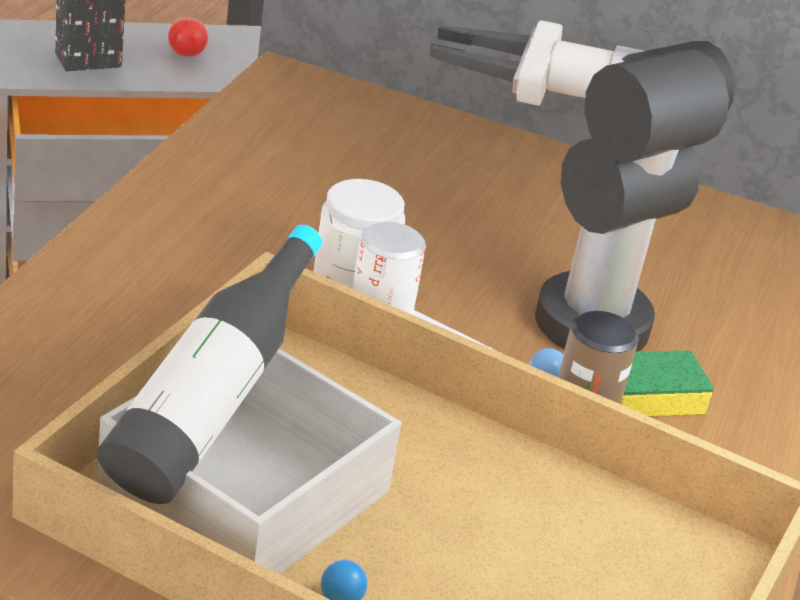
lens-to-bottle at (205, 378) distance:
4.6 feet
Euclidean distance the point at (607, 105) to the point at (206, 382):
1.6 feet
distance between the sponge at (667, 384) and the bottle at (205, 378):
1.7 feet
measured depth of the ball at (344, 581):
4.5 feet
the point at (1, 68) depth:
8.7 feet
the point at (739, 582) observed depth:
4.9 feet
farther item, the sponge at (667, 384) vs the point at (206, 382):
the sponge at (667, 384)
Euclidean distance the point at (682, 458) to the ball at (344, 581):
1.2 feet
